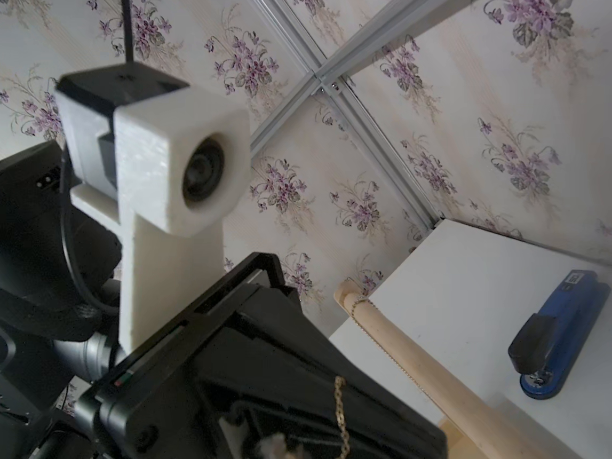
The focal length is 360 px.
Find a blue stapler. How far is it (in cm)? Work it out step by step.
Location: (544, 348)
Edge pixels: (523, 391), (584, 270)
Span in the image = √((584 − 523)² + (391 − 270)²) = 136 px
Physical span ≈ 15.1 cm
Depth = focal length × physical span ÷ span in the image = 360 × 15.1 ÷ 136 = 40.0 cm
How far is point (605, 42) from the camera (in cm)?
30.0
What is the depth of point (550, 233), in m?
0.528
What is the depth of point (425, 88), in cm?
53.8
